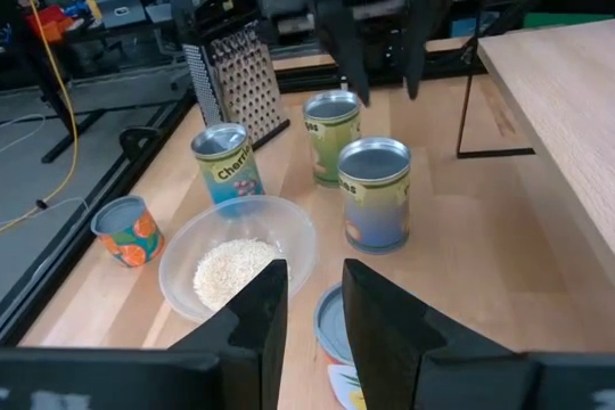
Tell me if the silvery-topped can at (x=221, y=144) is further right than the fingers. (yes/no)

no

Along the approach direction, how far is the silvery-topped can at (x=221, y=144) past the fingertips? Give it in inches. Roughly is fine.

approximately 13 in

